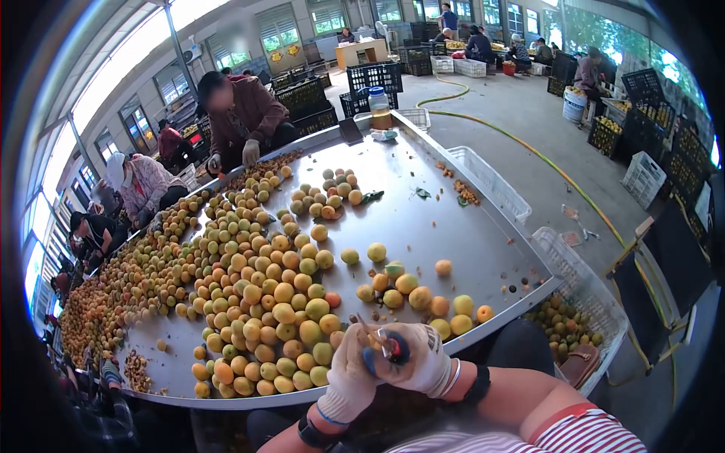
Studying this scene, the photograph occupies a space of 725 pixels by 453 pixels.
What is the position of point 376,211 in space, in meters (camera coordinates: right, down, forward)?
(0.004, -0.049, 0.685)

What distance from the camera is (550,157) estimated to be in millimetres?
1130

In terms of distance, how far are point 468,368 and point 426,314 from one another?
0.19 metres

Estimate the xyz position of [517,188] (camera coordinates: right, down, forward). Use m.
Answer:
(0.784, -0.215, 1.082)

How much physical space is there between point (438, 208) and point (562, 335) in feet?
2.02

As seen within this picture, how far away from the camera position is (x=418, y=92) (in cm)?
220.9

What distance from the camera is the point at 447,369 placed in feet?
0.84

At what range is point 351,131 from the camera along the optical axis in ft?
3.25

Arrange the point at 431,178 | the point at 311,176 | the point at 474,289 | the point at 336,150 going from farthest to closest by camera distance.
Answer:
1. the point at 336,150
2. the point at 311,176
3. the point at 431,178
4. the point at 474,289

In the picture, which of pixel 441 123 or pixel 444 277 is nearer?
pixel 444 277

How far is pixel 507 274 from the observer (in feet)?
1.53

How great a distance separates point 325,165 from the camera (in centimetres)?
87.6

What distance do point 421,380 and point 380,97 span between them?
1.00 m

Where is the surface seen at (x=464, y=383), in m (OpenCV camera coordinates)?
(0.120, 0.208, 0.240)

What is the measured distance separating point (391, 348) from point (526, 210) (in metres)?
0.75

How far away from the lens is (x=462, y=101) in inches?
74.54

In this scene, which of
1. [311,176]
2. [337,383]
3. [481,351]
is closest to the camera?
[337,383]

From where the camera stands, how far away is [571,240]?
81.1 centimetres

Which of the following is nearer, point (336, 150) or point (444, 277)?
point (444, 277)

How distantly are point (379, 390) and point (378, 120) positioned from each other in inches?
41.37

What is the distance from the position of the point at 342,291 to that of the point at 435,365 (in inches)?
12.92

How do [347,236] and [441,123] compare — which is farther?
[441,123]

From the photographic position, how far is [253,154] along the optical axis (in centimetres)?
91.5
